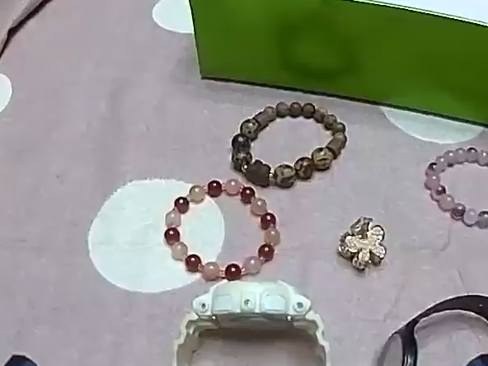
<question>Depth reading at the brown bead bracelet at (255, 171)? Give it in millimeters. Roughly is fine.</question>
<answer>268 mm</answer>
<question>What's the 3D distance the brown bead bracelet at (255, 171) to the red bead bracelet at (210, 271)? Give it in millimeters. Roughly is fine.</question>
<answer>61 mm</answer>
